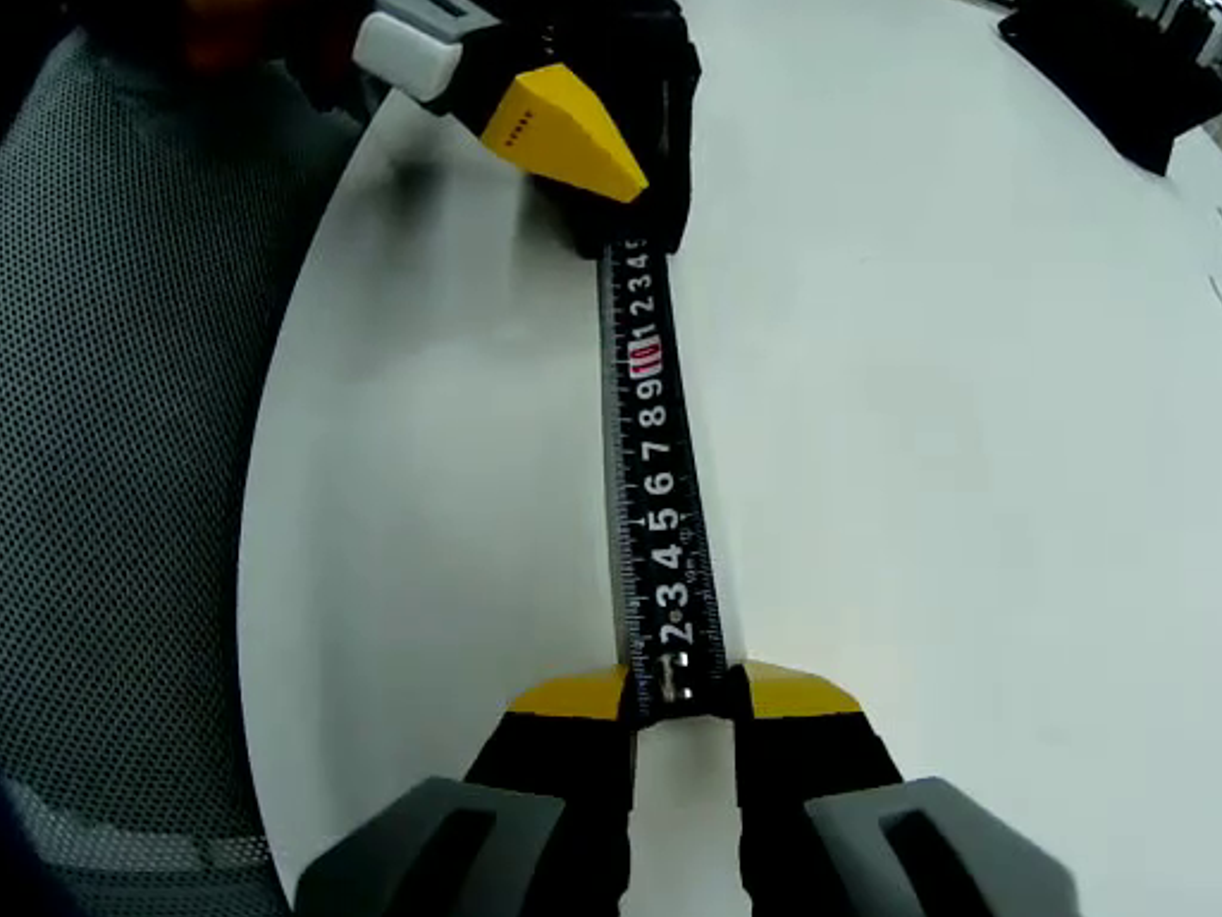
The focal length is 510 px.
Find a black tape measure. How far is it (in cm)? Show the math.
Location: (662, 564)
Edges: (609, 485), (695, 477)
Size in pixels = sqrt((695 - 609)^2 + (485 - 477)^2) = 86 px
True size ≈ 2.3 cm
Depth = focal length * true size / size in pixels = 510 * 2.3 / 86 = 13.6 cm
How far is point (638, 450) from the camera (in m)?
0.139
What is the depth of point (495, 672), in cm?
12.6
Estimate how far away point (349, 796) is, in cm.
10.6
